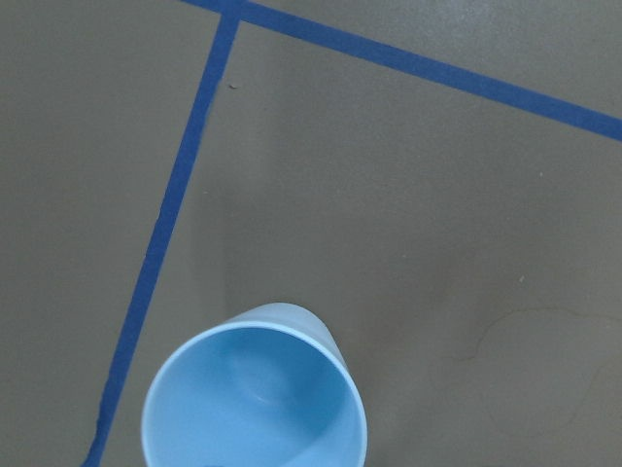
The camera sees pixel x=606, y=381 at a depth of 22.7 centimeters.
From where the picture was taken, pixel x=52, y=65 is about 23.2 centimeters away.
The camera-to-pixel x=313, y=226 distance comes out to 23.0 centimeters.
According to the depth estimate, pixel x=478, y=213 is 22.5 centimeters from the camera.
